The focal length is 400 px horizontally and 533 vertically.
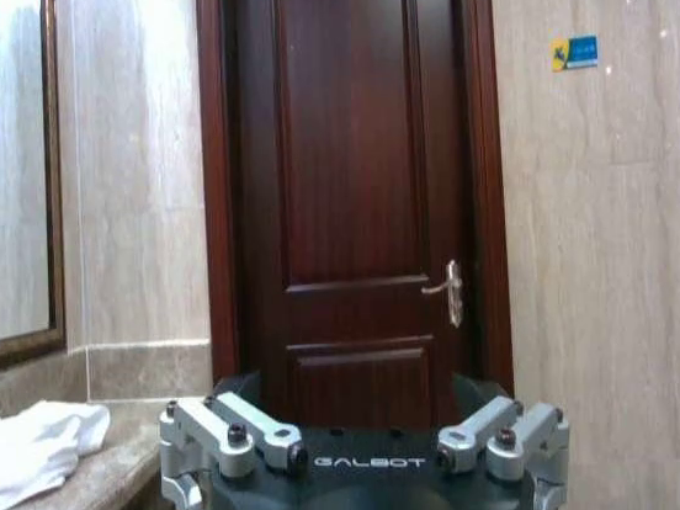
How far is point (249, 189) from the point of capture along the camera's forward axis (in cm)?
119.9

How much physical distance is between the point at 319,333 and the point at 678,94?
3.565 ft

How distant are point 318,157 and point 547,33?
26.81 inches

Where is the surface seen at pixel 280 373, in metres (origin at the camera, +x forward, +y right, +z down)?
(1.194, -0.179, 0.265)

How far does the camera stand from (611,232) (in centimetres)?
105.7

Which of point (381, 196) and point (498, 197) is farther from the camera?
point (381, 196)

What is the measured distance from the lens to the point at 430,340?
3.852ft

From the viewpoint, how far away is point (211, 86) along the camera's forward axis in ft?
3.59

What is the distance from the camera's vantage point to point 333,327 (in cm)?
118.8

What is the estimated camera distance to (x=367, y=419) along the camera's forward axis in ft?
3.89

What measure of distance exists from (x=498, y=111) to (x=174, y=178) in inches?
35.75

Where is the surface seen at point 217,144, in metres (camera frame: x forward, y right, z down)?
(1.089, -0.338, -0.229)

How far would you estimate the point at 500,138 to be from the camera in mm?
1069

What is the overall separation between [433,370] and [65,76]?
1.24 m

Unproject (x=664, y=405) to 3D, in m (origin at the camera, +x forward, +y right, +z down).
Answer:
(1.052, 0.855, 0.298)

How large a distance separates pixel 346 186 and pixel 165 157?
52.6 cm

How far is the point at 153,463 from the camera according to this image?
30.09 inches

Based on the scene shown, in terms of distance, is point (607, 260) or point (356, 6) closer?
point (607, 260)

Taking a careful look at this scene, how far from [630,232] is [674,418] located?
0.38 meters

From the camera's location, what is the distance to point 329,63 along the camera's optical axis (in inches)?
46.88
